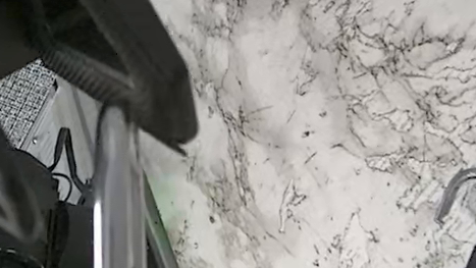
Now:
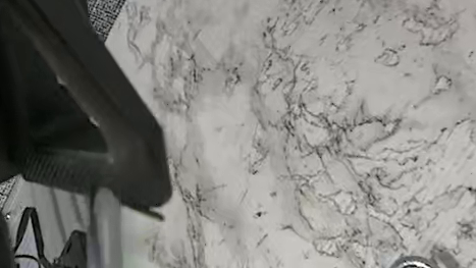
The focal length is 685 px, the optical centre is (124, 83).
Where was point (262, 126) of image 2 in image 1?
[312, 49]
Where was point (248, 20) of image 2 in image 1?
out of view
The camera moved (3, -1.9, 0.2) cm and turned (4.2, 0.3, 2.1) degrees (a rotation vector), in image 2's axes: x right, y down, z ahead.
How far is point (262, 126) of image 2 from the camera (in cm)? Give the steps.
Same point in image 1: (312, 49)
Lens distortion: small
Corrected for the turn = (312, 49) rotated by (-4.2, -0.3, -2.1) degrees = (307, 92)
Disparity in x = 307 - 262 = 45 px
Pixels from centre = 307 - 124 = 183 px
Depth = (focal length × move right - pixels from centre × move ahead) / disparity = (685 × 3 - 183 × 0.2) / 45 = (2055 - 36.6) / 45 = 2018.4 / 45 = 44.9 cm
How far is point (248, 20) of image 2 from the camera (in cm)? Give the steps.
Same point in image 1: out of view, so can't triangulate
Depth ≈ 49.3 cm
